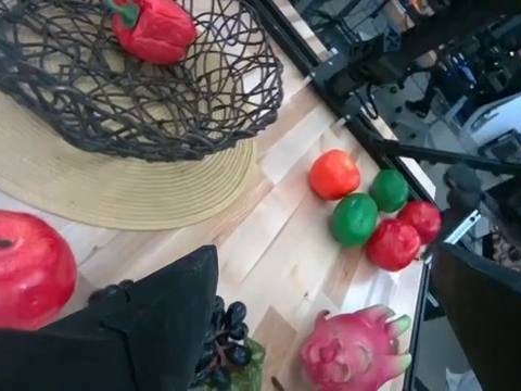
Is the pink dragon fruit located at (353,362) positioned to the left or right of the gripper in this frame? right
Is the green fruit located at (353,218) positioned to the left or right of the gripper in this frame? right
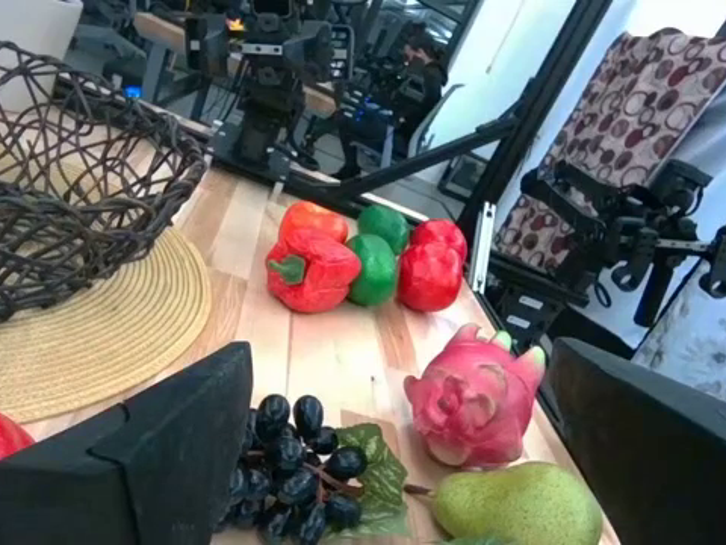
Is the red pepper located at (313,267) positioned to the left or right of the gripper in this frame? left
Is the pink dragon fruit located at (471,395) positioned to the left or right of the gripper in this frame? right
